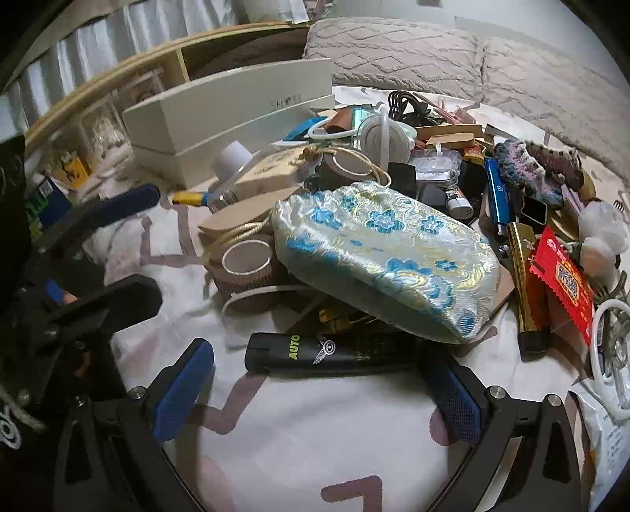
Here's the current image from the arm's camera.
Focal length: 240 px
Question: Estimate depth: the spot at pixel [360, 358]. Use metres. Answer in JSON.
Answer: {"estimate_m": 0.097}

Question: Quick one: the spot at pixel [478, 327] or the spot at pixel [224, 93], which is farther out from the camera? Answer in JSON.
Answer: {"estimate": "spot at pixel [224, 93]"}

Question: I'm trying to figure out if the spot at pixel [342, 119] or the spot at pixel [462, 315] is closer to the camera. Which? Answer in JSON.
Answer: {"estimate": "spot at pixel [462, 315]"}

